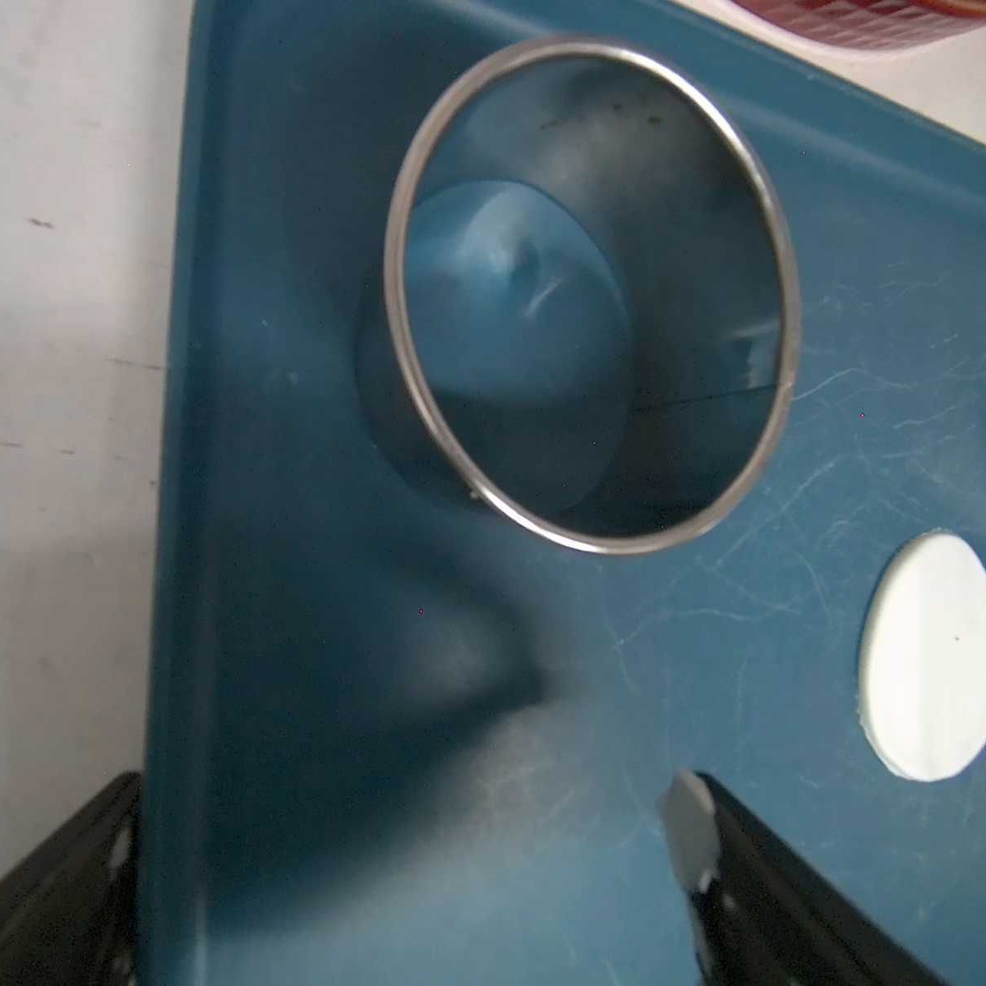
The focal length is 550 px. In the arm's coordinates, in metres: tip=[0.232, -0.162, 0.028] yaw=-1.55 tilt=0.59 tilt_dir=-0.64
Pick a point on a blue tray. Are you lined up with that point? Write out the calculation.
Blue tray: at (439, 696)
Spot straight below the gripper: (393, 754)
Error right in the picture ≈ 0.010 m
Error up in the picture ≈ 0.009 m
Picture right, in the arm's axes = (cos(yaw), sin(yaw)) = (cos(-1.55), sin(-1.55)) = (0.021, -1.000)
Picture up, in the arm's axes = (-sin(yaw), cos(yaw)) = (1.000, 0.021)
Move = error right × picture right + error up × picture up = 0.010 × (0.021, -1.000) + 0.009 × (1.000, 0.021) = (0.009, -0.010) m
New position = tip + move = (0.232, -0.162) + (0.009, -0.010) = (0.241, -0.172) m
Length of the move = √(0.009² + (-0.010)²) = 0.013 m
Lined up (within 0.02 m)? 0.013 < 0.02, so yes
